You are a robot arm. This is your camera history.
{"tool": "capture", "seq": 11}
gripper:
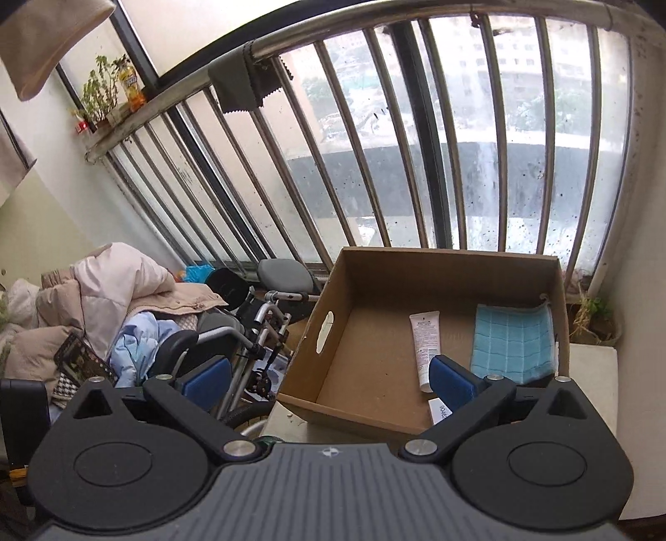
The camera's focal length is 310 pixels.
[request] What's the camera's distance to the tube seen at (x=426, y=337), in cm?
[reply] The tube seen at (x=426, y=337) sits 46.3 centimeters from the camera.
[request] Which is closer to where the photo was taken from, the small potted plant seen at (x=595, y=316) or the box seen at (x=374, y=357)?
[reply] When the small potted plant seen at (x=595, y=316) and the box seen at (x=374, y=357) are compared by distance to the camera, the closer is the box.
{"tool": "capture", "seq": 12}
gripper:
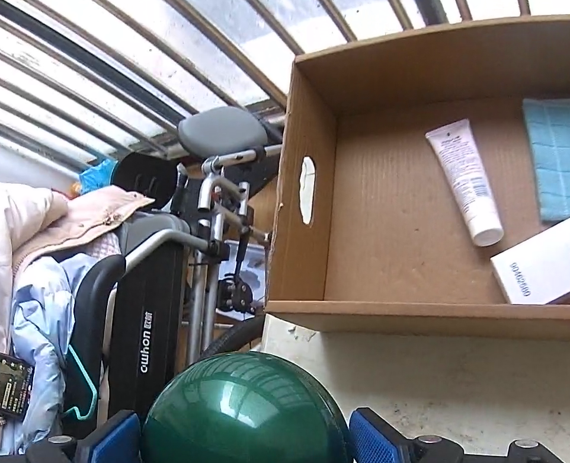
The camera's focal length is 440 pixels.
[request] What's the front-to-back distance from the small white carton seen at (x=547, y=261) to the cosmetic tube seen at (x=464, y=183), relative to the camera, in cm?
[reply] From the camera, the cosmetic tube seen at (x=464, y=183) is more distant than the small white carton seen at (x=547, y=261) by 7.3 centimeters.
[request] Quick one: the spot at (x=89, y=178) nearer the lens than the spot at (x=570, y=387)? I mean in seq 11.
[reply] no
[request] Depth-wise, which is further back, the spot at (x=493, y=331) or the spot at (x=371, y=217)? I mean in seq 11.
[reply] Looking at the spot at (x=493, y=331) and the spot at (x=371, y=217), the one further back is the spot at (x=371, y=217).
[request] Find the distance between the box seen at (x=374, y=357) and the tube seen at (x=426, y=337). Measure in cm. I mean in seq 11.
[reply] The estimated distance from the tube seen at (x=426, y=337) to the box seen at (x=374, y=357) is 9.2 centimeters.
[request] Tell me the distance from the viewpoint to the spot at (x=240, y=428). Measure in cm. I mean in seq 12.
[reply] The scene depth at the spot at (x=240, y=428) is 10.1 centimeters.
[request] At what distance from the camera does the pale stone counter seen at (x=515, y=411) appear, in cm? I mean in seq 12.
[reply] Looking through the camera, the pale stone counter seen at (x=515, y=411) is about 33.4 centimeters away.
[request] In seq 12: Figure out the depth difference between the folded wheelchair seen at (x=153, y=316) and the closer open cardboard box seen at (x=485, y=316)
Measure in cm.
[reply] Relative to the open cardboard box seen at (x=485, y=316), the folded wheelchair seen at (x=153, y=316) is further back by 33.4 centimeters.
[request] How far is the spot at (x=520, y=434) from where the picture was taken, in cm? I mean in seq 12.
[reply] The range from the camera to the spot at (x=520, y=434) is 32.3 centimeters.
